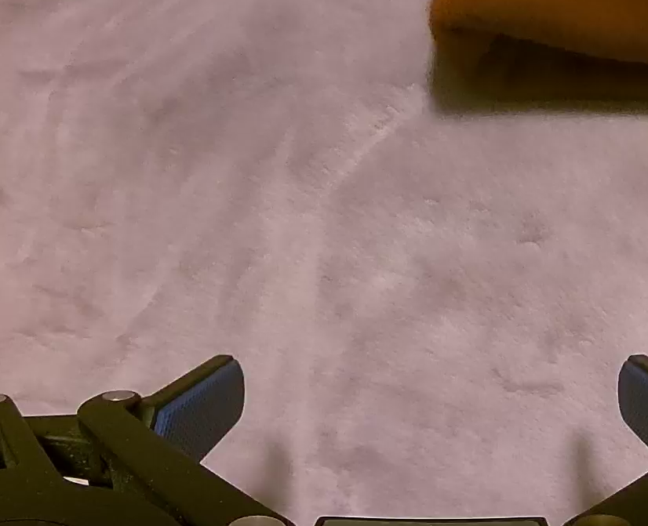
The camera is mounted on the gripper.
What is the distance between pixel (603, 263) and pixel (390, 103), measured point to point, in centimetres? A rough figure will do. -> Straight line: 11 centimetres.
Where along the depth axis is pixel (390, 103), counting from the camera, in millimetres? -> The camera is 233 millimetres from pixel (390, 103).
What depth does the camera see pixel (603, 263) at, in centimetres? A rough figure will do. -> Approximately 20 centimetres.
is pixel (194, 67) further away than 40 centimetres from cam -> no
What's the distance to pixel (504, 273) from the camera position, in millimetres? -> Looks like 203 millimetres.
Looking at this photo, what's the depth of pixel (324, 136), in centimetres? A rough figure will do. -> Depth: 24 centimetres.
